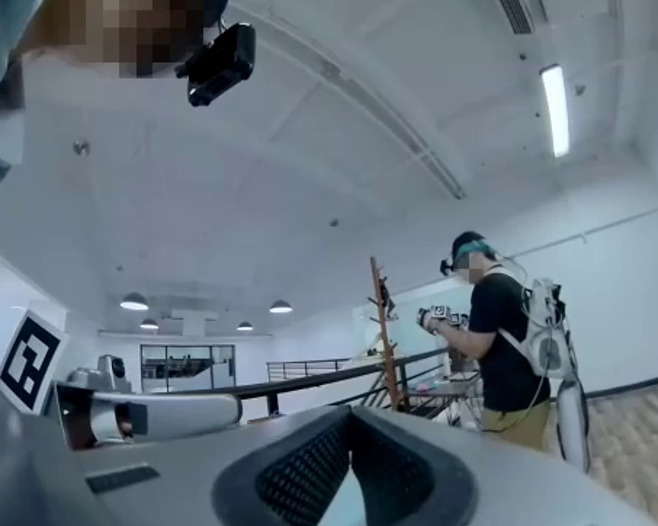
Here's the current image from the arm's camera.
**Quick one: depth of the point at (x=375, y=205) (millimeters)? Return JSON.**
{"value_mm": 3908}

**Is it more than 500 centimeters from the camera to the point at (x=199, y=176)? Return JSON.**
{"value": false}

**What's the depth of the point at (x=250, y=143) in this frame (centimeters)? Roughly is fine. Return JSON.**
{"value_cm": 260}

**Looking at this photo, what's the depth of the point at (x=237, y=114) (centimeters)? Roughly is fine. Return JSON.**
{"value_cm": 222}

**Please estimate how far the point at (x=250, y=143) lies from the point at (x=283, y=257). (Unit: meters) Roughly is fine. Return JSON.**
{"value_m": 3.21}

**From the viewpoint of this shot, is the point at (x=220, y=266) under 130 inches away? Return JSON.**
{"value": false}

